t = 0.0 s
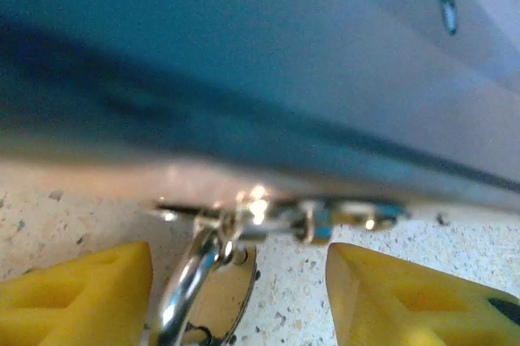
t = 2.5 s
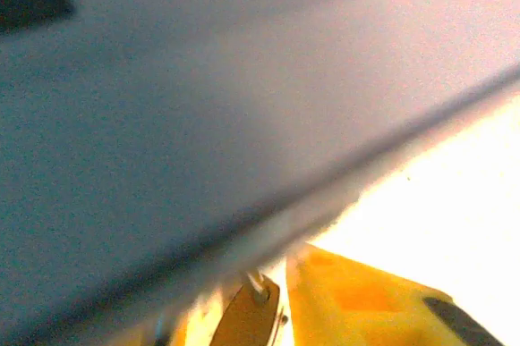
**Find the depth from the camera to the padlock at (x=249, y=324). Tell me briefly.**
Maybe 3.7 inches.

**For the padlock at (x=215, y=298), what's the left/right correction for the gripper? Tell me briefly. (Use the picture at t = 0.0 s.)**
Best guess: 0.3 inches to the left.

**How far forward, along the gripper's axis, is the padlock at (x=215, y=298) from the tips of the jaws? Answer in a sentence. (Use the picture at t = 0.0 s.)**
That'd be 0.2 inches.

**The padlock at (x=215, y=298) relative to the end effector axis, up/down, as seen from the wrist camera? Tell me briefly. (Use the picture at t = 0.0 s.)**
0.9 inches down in the wrist view.

